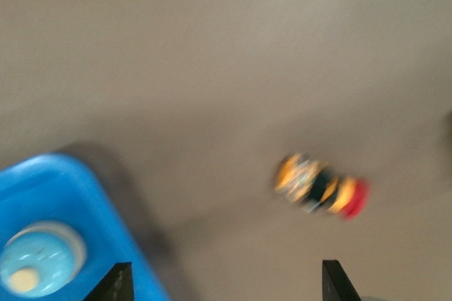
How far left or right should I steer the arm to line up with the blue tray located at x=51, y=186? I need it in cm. It comes to 16.6 cm to the left.
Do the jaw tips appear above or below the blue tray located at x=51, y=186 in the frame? The jaw tips appear below the blue tray located at x=51, y=186 in the frame.
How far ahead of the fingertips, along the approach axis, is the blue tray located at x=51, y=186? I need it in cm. About 12.6 cm, forward only.
